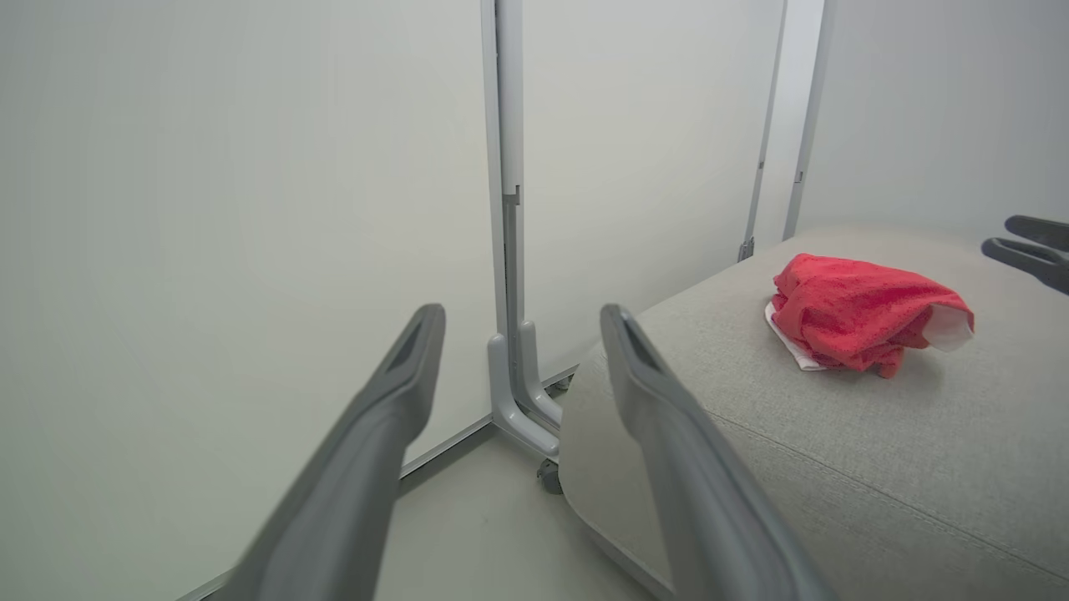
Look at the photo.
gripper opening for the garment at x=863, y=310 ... 10.1cm
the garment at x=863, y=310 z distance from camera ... 36.8cm
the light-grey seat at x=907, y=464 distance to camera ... 30.0cm
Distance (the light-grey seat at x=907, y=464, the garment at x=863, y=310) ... 13.5cm
